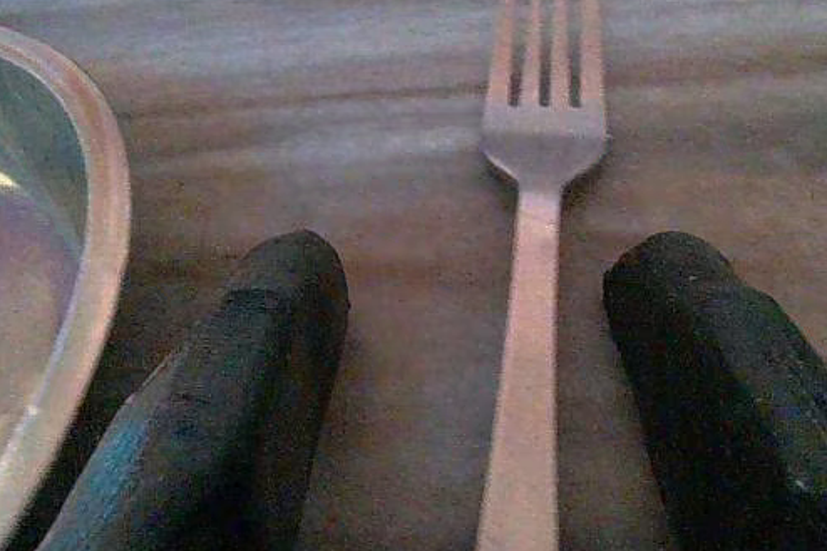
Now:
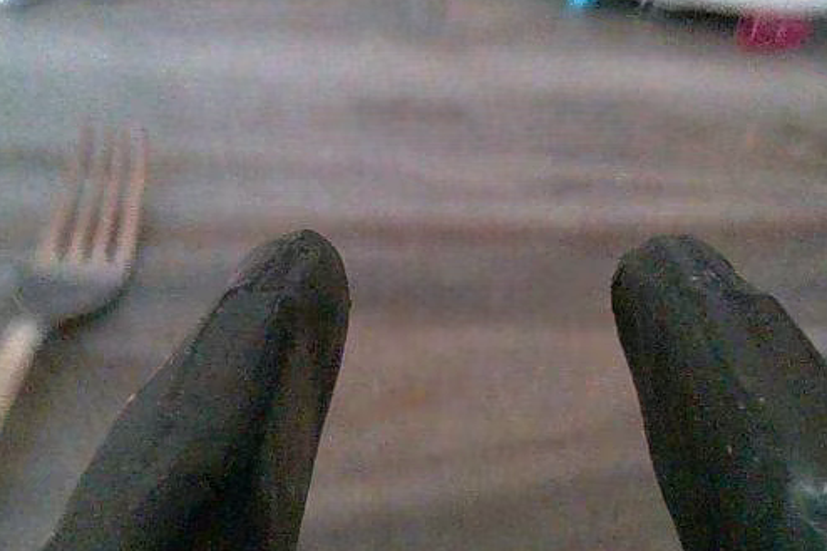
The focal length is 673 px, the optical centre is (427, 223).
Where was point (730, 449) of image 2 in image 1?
on the gripper
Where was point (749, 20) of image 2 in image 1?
out of view
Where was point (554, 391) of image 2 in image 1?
out of view
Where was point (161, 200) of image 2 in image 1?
[607, 25]
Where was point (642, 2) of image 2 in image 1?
out of view
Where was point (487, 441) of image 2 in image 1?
out of view
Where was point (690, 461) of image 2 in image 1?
on the gripper
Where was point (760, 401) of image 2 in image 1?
on the gripper
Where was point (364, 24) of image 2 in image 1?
out of view
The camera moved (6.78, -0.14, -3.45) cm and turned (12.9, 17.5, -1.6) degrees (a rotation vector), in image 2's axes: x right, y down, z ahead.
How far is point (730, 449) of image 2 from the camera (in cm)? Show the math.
Match in image 1: it moves with the camera, so can't triangulate
Depth by eye ~ 6.5 cm
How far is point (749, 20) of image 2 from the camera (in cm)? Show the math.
Match in image 1: out of view, so can't triangulate
Depth by eye ~ 34.9 cm
